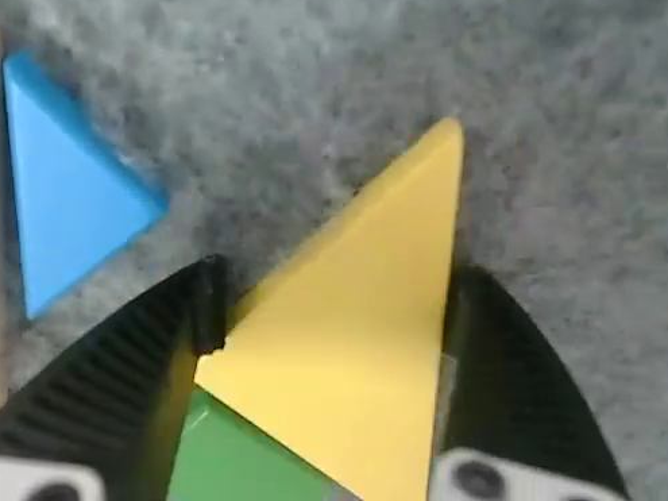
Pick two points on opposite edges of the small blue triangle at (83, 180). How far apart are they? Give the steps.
Physical span ~ 2.0 cm
Edge pixels: (14, 187), (138, 176)
Span in the image = sqrt((138 - 14)**2 + (187 - 176)**2) = 124 px
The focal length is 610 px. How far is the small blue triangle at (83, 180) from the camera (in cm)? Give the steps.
Depth = focal length * physical span / span in the image = 610 * 2.0 / 124 = 9.8 cm
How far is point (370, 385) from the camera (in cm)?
12.1
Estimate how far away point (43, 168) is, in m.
0.10
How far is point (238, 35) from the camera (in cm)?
9.9
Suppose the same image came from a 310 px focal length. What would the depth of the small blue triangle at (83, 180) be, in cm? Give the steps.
Depth = focal length * physical span / span in the image = 310 * 2.0 / 124 = 5.0 cm
